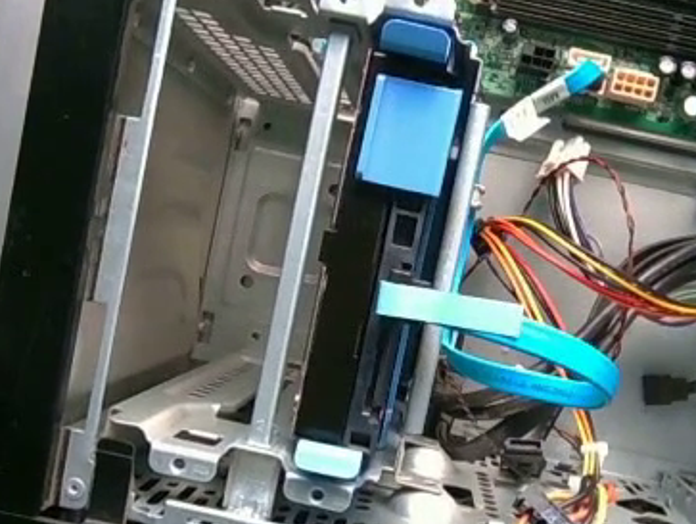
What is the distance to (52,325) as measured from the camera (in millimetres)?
178

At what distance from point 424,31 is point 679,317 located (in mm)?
167

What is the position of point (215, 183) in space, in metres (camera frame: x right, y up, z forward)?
(-0.055, 0.033, 0.330)

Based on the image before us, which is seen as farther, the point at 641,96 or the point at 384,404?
the point at 641,96

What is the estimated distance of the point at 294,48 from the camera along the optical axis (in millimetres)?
232

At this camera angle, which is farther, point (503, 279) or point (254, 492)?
point (503, 279)

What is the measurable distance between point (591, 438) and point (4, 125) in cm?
29.3

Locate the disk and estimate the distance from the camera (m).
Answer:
(394, 279), 0.191 m

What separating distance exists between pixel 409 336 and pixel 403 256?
21mm

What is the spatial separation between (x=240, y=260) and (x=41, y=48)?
6.90 inches

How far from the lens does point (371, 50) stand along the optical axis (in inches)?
7.57

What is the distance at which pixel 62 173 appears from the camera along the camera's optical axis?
178 millimetres

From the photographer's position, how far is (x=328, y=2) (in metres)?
0.187

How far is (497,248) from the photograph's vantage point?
0.282 meters

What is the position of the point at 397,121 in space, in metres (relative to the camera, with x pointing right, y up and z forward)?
(0.012, 0.034, 0.186)

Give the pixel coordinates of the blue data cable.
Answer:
(533, 371)

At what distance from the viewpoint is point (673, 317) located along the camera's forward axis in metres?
0.291

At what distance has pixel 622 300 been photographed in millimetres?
261
